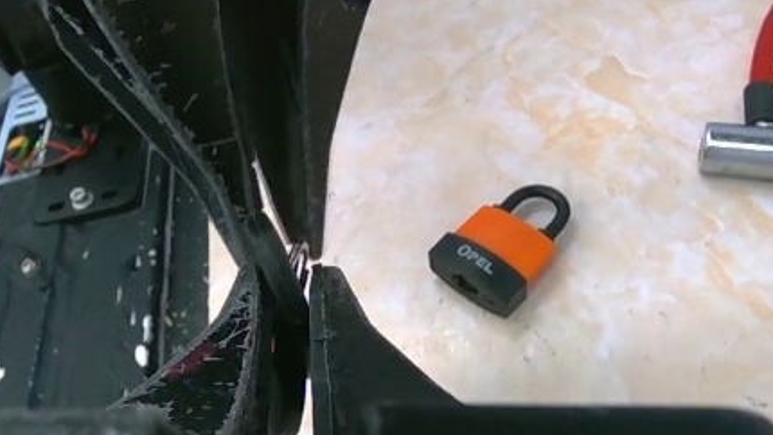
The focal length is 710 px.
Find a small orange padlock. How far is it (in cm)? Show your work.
Position in the image: (491, 259)
Opposite edges: (478, 212), (541, 274)
Size in the image = sqrt((541 - 478)^2 + (274 - 212)^2) = 88 px
Actual size ≈ 4.1 cm
Depth = focal length * actual size / size in the image = 710 * 4.1 / 88 = 33.1 cm
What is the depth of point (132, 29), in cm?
10.4
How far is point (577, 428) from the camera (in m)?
0.03
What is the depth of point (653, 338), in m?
0.30
